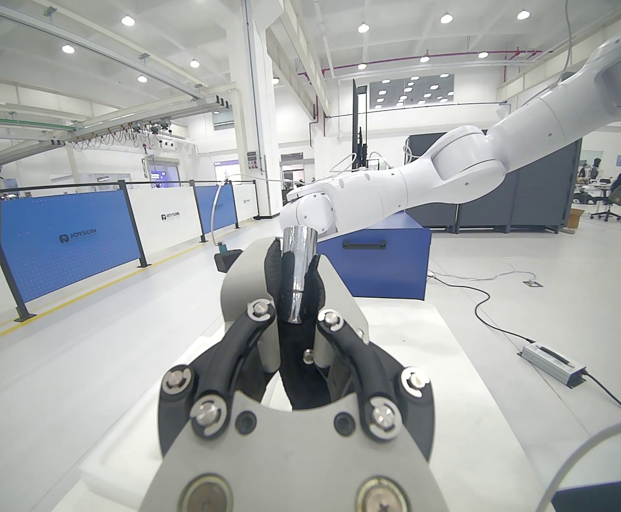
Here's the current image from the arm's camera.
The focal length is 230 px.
- Would the point at (93, 239) be more than 400 centimeters from the camera in this shot?
= no
- What's the distance to the point at (179, 325) from the camera position? Report lengths in centimetres. Number only.
= 178
- distance from camera to the point at (283, 46)? Report lengths in centimetres. Number only.
= 583
